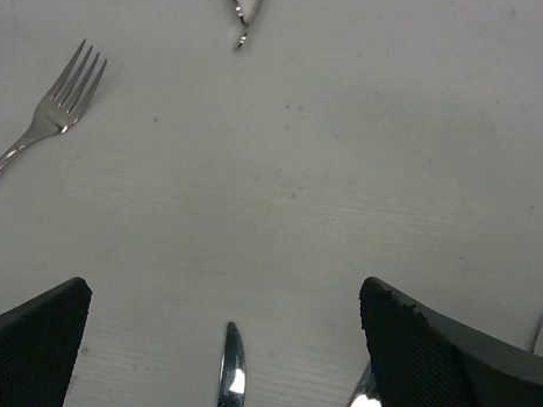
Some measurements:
Input: Sweeping the fork at (62, 106) closer to the knife at (231, 390): fingers go on which side of the fork at (62, 106), left or right, in the camera view?
Output: left
Input: If the knife at (231, 390) tows the fork at (62, 106) behind it, which way is the pair heading in the image, left or right?
Output: right
